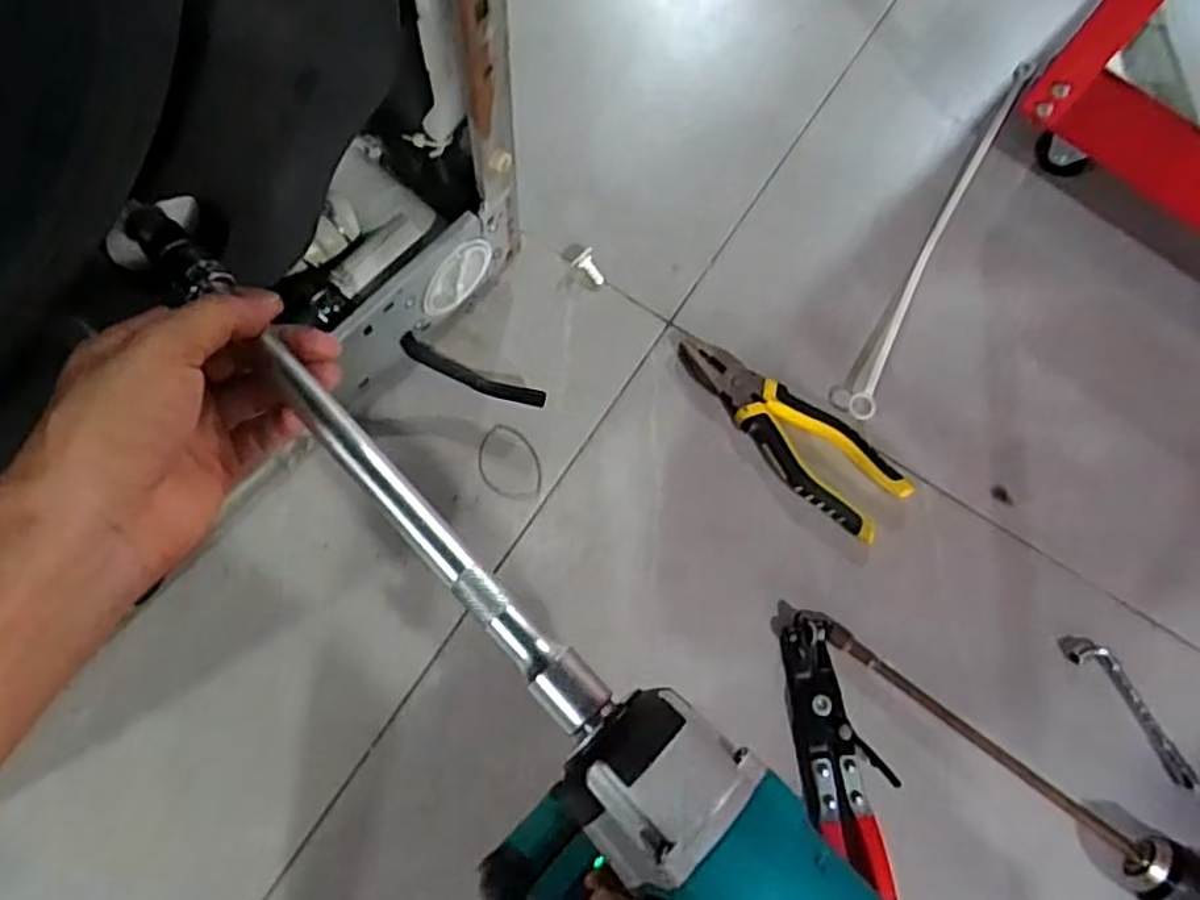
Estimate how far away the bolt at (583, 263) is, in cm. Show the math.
Edge pixels: (569, 246), (605, 283)
Real size across the line of sight ≈ 3.9 cm
Size in the image = √((605 - 569)² + (283 - 246)²) = 52 px
Focal length ≈ 800 px
Distance = focal length · real size / size in the image = 800 · 3.9 / 52 = 60.0 cm
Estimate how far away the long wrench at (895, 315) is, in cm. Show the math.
Edge pixels: (1035, 62), (841, 410)
Real size across the line of sight ≈ 30.4 cm
Size in the image = √((1035 - 841)² + (410 - 62)²) = 398 px
Distance = focal length · real size / size in the image = 800 · 30.4 / 398 = 61.1 cm
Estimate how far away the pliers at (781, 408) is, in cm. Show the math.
Edge pixels: (684, 337), (899, 498)
Real size across the line of sight ≈ 19.4 cm
Size in the image = √((899 - 684)² + (498 - 337)²) = 269 px
Distance = focal length · real size / size in the image = 800 · 19.4 / 269 = 57.7 cm
